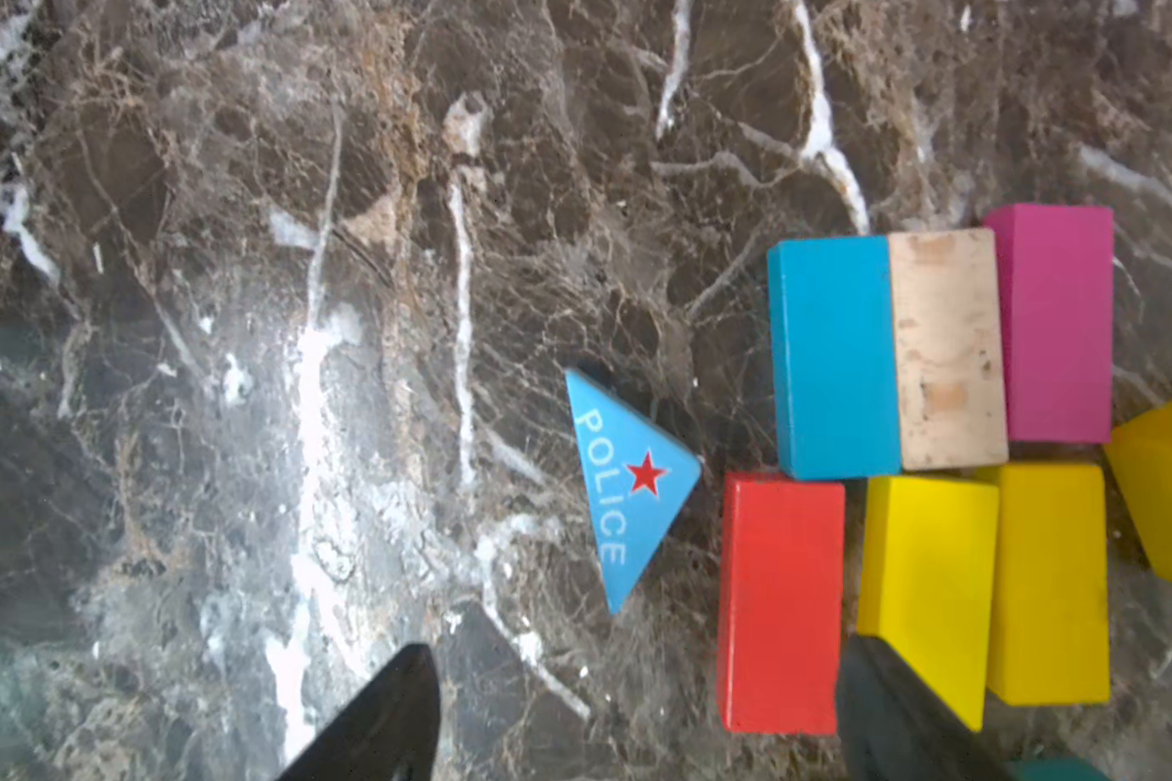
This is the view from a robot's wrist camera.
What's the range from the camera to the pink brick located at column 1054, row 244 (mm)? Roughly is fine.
155

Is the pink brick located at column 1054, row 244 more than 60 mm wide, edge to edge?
No.

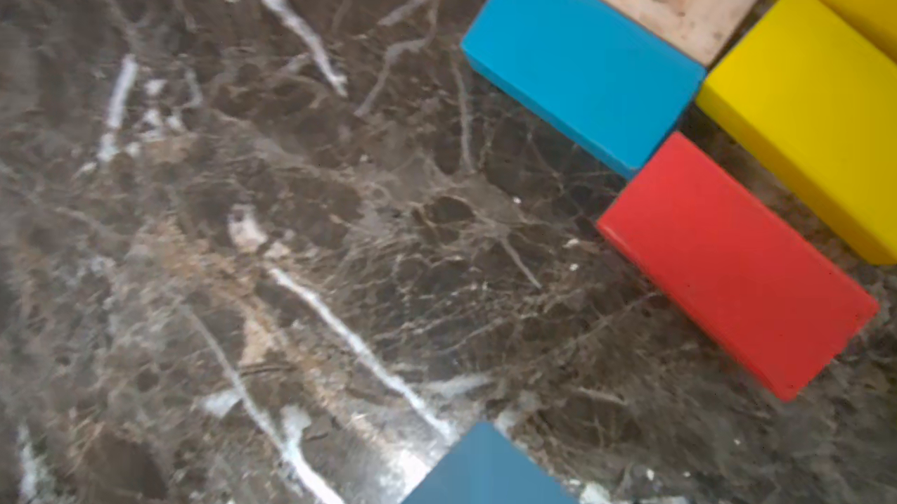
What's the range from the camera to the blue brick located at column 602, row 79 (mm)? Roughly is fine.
124

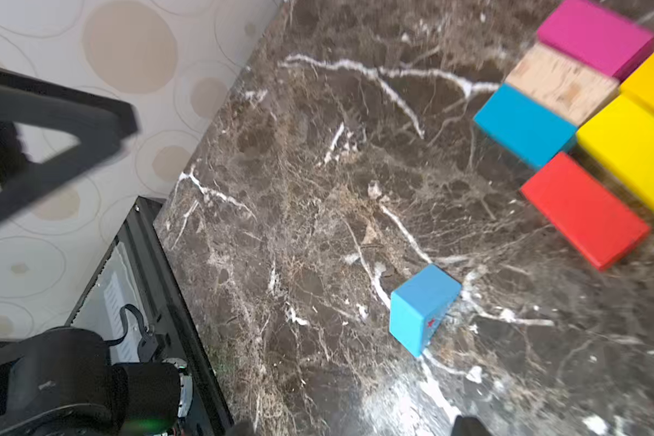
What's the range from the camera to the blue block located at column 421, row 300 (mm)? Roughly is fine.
237

